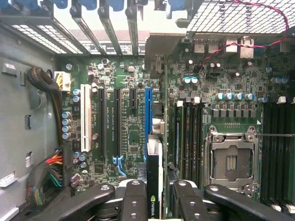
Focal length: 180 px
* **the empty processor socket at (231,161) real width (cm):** 7.0
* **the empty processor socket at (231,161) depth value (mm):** 250
